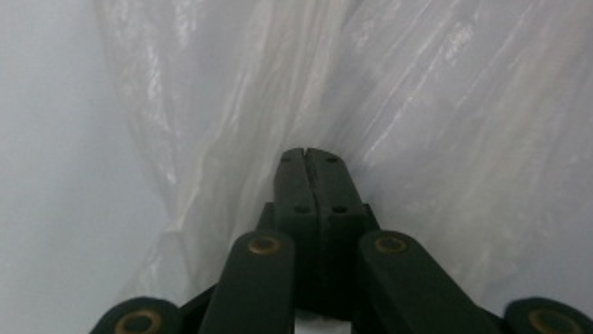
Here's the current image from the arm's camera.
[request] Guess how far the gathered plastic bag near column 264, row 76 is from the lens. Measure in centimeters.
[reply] 11.9 centimeters
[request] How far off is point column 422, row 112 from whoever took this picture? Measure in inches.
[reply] 4.9 inches
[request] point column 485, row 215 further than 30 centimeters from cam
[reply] no
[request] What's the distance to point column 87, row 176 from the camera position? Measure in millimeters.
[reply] 127 millimeters
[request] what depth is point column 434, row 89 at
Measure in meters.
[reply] 0.125 meters
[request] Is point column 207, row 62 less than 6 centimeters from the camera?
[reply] no
